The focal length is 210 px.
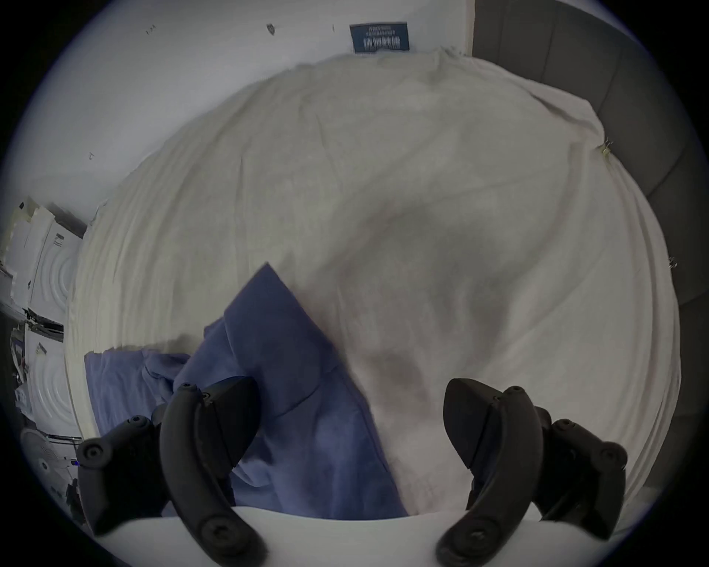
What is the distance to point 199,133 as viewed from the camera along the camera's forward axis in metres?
0.333

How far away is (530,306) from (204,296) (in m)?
0.289

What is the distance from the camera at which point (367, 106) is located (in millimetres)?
223

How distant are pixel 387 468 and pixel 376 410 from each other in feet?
0.161

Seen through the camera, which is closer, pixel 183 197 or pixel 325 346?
pixel 325 346

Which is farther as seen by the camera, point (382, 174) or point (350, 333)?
point (382, 174)

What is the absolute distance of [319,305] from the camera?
0.154 meters

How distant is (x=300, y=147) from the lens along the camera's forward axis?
21.5cm

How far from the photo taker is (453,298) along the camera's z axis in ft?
0.453

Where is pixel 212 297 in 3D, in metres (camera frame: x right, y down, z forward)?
(-0.137, 0.013, 0.173)

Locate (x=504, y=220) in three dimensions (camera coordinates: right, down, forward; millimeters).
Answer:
(127, -54, 144)

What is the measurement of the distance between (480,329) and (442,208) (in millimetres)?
101

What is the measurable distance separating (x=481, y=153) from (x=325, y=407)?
27.3cm

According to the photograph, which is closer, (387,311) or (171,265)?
(387,311)

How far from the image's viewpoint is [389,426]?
12.3cm

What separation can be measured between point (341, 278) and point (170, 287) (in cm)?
21.4

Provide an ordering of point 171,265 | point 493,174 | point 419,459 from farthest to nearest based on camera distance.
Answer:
1. point 171,265
2. point 493,174
3. point 419,459

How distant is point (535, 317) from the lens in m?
0.120

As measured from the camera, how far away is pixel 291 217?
18.2 centimetres

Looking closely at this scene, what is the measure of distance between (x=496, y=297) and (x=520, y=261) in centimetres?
4.0

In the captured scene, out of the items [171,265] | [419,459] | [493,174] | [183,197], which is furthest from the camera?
[183,197]

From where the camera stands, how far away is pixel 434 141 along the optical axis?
0.182 m

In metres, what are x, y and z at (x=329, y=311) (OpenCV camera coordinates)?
(-0.018, 0.020, 0.152)
